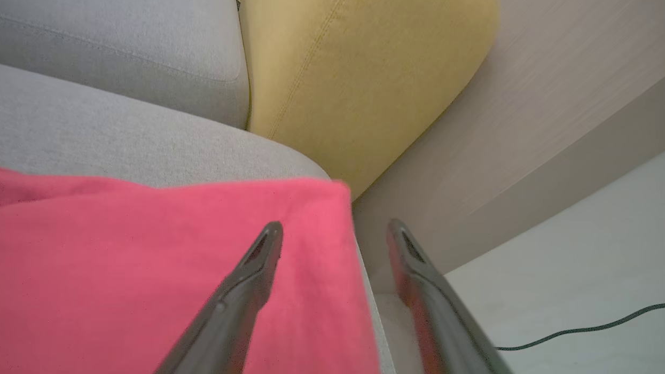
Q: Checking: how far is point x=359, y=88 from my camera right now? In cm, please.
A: 41.7 centimeters from the camera.
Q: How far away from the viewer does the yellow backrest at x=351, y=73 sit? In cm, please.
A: Around 40.1 centimeters.
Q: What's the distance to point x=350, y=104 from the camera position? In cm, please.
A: About 43.5 centimeters from the camera.
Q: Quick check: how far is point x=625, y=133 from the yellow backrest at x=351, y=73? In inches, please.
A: Around 14.8 inches.
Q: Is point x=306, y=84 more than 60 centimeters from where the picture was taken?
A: Nope
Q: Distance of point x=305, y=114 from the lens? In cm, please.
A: The camera is 44.4 centimeters from point x=305, y=114.
